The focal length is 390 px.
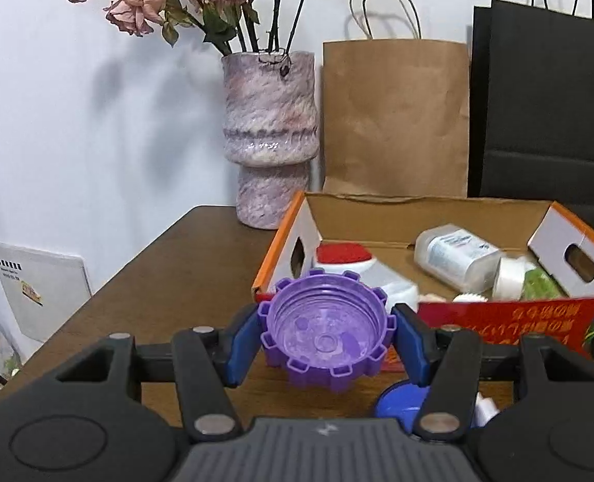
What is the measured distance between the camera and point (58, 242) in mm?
789

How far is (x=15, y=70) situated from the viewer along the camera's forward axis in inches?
24.71

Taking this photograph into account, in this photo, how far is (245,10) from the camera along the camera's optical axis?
38.2 cm

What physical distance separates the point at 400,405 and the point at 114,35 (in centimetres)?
70.6

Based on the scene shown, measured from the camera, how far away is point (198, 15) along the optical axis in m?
0.432

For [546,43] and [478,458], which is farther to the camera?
[546,43]

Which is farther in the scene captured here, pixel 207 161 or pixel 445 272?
pixel 207 161

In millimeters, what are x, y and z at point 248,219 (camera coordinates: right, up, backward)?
(-69, 30, -534)

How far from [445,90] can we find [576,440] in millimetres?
486

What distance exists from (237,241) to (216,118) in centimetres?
22.5

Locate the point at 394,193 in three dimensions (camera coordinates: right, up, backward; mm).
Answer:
(132, 64, -504)

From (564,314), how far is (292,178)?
0.372 meters

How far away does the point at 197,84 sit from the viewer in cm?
57.7

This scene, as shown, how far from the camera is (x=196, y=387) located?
75 mm

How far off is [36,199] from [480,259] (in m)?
0.902

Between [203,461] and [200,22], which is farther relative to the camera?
[200,22]

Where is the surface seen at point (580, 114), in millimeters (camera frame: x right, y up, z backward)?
(363, 159, -375)

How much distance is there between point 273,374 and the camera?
0.278 m

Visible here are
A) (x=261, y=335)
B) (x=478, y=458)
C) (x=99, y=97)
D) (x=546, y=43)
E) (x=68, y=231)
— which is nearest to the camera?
(x=478, y=458)

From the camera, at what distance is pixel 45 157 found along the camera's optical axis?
701 mm

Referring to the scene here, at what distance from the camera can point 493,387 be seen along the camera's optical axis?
243 millimetres

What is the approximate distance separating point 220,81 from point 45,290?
2.391 ft

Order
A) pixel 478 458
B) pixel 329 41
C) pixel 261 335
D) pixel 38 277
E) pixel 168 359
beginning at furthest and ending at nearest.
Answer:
pixel 38 277 → pixel 329 41 → pixel 261 335 → pixel 168 359 → pixel 478 458
